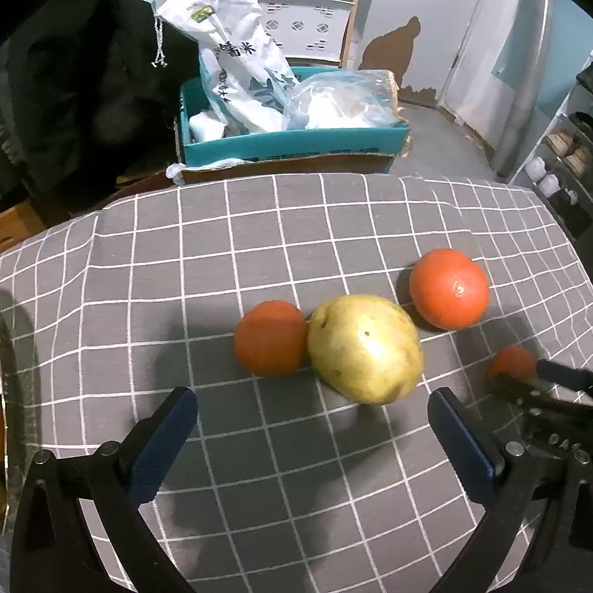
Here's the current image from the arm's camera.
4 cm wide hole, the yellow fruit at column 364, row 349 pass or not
no

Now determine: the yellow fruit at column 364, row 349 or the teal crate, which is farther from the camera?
the teal crate

